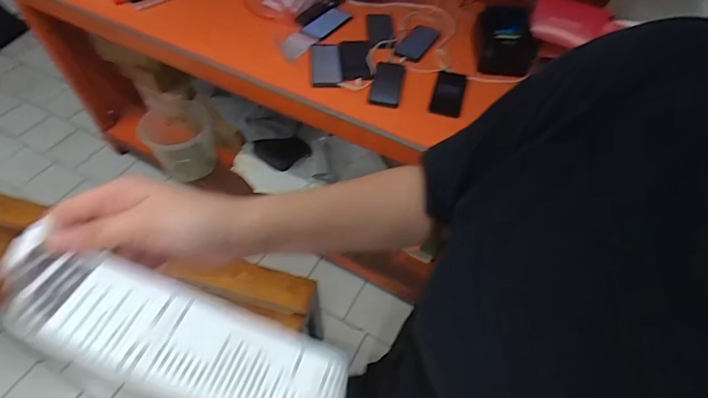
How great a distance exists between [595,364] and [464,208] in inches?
6.02

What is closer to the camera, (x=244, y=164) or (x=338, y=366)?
(x=338, y=366)

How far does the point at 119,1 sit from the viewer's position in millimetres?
1119

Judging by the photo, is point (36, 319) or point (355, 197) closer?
point (36, 319)

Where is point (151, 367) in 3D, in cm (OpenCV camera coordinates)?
(-12.2, 10.1, 23.7)

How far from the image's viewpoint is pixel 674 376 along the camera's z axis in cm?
28.2

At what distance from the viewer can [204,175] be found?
1574 mm

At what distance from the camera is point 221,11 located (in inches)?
45.13

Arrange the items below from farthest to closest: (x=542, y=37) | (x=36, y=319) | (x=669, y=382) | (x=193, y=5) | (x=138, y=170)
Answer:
1. (x=138, y=170)
2. (x=193, y=5)
3. (x=542, y=37)
4. (x=669, y=382)
5. (x=36, y=319)

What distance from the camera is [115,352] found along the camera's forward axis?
0.23 metres

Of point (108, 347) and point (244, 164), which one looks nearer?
point (108, 347)

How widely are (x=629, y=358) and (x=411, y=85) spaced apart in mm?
757

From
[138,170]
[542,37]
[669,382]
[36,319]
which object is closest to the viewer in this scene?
[36,319]

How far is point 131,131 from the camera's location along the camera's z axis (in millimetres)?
1703

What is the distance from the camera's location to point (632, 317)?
11.73 inches

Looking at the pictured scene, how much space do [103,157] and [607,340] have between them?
6.485ft

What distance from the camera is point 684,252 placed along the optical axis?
287 mm

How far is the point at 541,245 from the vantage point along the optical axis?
1.030 ft

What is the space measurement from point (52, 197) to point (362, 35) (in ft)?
5.04

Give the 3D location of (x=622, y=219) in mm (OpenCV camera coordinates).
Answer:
(201, 16, 296)

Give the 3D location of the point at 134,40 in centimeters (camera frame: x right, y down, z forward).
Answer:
(-57.3, -41.3, 102.8)

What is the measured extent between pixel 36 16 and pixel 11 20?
1247 millimetres

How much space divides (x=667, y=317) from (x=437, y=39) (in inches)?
35.43
